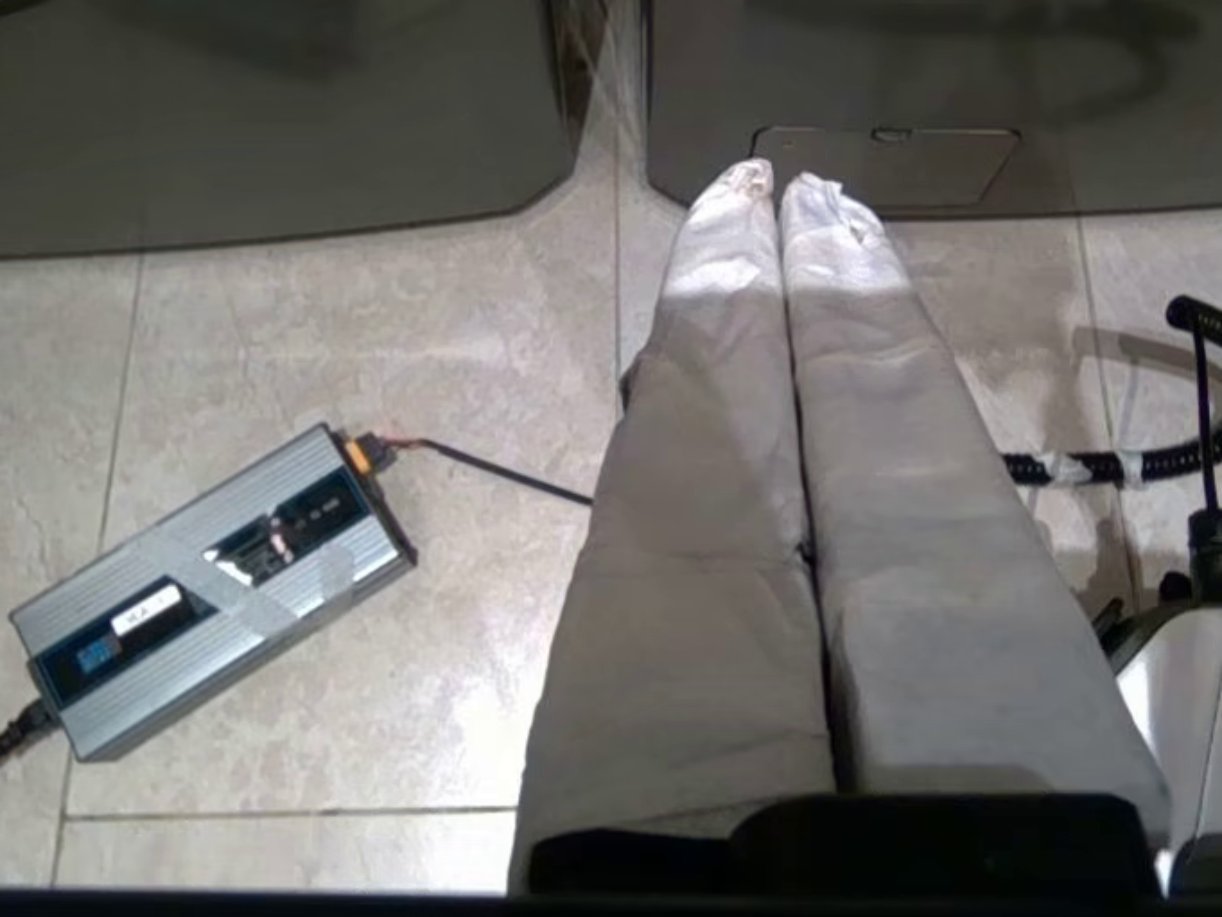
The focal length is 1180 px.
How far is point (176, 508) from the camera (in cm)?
75.2
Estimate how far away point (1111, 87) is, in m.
0.651
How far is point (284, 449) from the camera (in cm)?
71.7
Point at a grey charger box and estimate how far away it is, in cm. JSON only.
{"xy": [280, 548], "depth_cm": 69.8}
